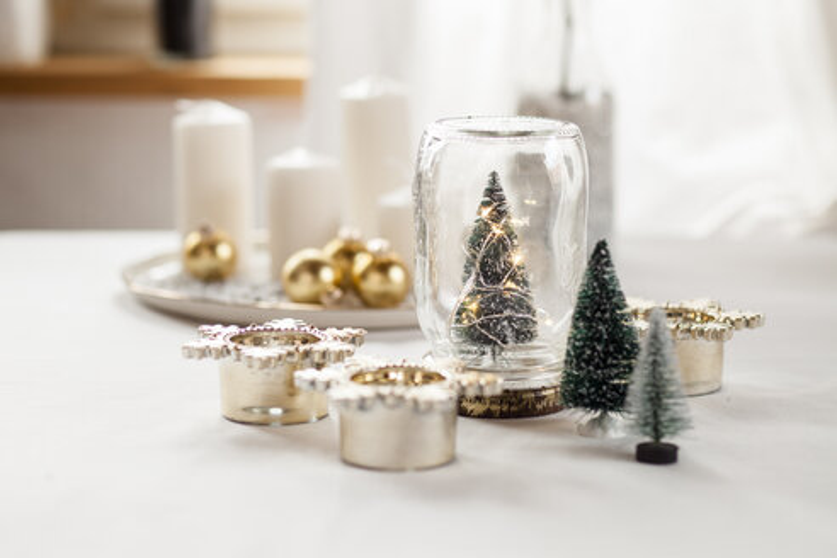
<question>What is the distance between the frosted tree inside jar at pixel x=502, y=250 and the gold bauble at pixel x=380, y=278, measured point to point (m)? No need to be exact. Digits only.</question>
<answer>0.2</answer>
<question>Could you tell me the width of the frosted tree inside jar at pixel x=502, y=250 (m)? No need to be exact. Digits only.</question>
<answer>0.1</answer>
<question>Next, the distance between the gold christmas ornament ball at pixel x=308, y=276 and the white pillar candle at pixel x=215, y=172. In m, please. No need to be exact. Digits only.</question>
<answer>0.2</answer>
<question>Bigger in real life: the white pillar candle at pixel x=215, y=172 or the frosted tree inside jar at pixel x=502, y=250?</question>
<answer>frosted tree inside jar</answer>
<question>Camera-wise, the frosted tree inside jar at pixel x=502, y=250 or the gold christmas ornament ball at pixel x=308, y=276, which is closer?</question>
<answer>frosted tree inside jar</answer>
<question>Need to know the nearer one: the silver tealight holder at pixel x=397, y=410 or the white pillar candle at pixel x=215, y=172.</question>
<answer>silver tealight holder</answer>
